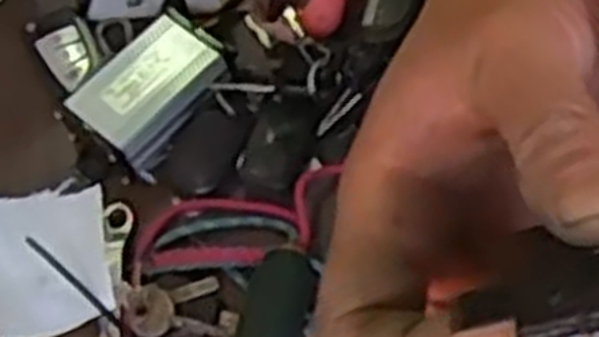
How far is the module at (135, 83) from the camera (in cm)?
61.7
